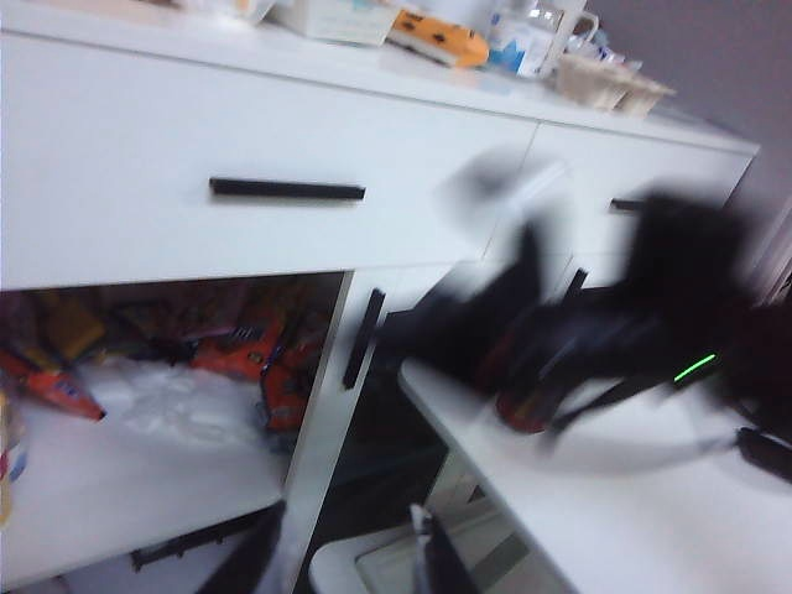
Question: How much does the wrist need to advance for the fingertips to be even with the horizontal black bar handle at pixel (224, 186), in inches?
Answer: 15.5

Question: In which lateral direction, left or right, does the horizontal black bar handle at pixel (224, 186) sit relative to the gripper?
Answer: left

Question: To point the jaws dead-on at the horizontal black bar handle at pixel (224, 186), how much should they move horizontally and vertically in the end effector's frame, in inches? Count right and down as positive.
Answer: (-5.8, 2.6)

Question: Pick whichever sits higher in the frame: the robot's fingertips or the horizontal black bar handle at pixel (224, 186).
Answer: the horizontal black bar handle at pixel (224, 186)

